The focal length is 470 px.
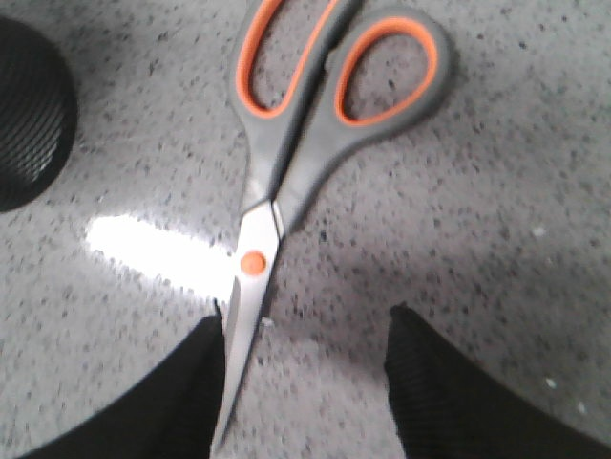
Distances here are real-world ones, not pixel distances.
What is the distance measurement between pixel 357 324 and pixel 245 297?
0.147 ft

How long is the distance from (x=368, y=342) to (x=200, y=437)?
10.4 cm

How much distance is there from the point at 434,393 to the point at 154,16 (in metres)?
0.179

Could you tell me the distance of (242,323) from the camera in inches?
7.17

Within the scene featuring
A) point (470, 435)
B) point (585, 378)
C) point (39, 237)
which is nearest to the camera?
point (470, 435)

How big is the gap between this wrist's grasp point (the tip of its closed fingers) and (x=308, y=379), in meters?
0.075

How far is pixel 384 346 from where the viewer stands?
18.3 cm

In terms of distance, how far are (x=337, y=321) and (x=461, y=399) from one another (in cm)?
11.1

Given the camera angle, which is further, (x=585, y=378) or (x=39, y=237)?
(x=39, y=237)

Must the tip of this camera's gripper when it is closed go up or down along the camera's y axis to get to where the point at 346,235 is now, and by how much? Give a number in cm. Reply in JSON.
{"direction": "up", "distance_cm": 2.5}

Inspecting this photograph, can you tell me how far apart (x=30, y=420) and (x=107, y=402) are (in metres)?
0.035

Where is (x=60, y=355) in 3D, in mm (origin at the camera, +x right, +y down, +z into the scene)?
(-103, 56, 195)

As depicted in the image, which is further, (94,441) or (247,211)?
(247,211)

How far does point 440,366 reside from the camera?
0.279ft

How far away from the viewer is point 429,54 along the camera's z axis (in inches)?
6.69

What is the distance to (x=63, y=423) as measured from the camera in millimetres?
195

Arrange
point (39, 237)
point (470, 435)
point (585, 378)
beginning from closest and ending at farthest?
point (470, 435), point (585, 378), point (39, 237)

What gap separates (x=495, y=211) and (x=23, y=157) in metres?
0.182

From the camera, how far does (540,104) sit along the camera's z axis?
6.98 inches

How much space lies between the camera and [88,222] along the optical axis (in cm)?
19.4

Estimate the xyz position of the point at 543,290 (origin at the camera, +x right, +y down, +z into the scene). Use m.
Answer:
(0.088, 0.026, 0.177)

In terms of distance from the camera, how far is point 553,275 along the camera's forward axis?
17.6 cm

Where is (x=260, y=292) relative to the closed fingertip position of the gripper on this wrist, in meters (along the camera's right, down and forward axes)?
(-0.020, -0.004, 0.064)

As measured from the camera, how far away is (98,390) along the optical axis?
7.63 inches

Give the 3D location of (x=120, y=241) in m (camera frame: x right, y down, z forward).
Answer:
(-0.077, 0.009, 0.192)

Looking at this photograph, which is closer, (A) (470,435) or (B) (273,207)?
(A) (470,435)

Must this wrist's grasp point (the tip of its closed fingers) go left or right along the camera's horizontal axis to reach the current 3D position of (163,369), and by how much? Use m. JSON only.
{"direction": "left", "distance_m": 0.028}
